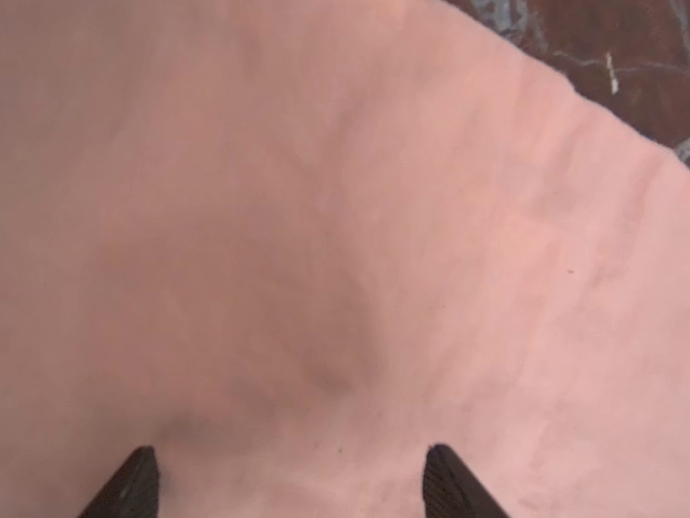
How far is the fingertip position from the cloth near (x=101, y=178)? [metres] Just the number.

0.071

